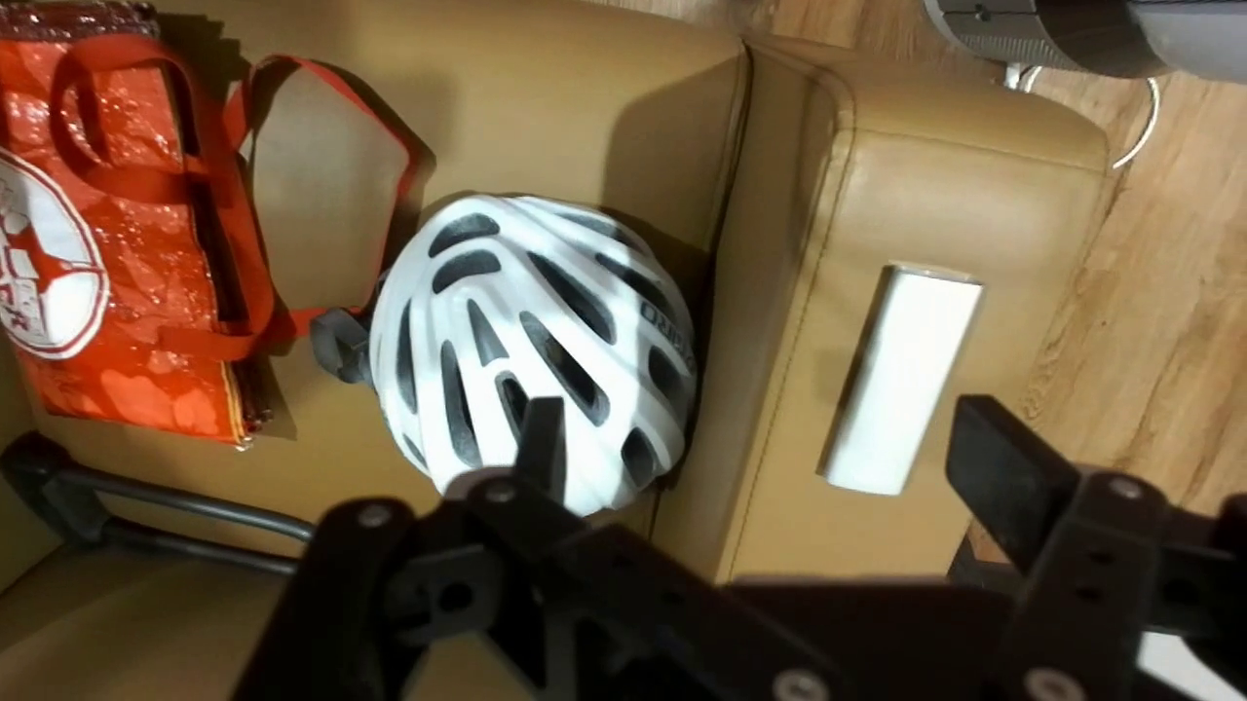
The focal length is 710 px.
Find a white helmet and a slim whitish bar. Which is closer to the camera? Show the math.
White helmet: at (537, 342), depth ≈ 40.6 cm
Slim whitish bar: at (901, 379), depth ≈ 27.0 cm
Comparison: 27.0 < 40.6
Closer to the camera: slim whitish bar
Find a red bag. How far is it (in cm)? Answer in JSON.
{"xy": [128, 242], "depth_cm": 47.7}
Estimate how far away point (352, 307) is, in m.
0.51
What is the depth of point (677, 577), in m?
0.09
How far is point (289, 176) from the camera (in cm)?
47.8
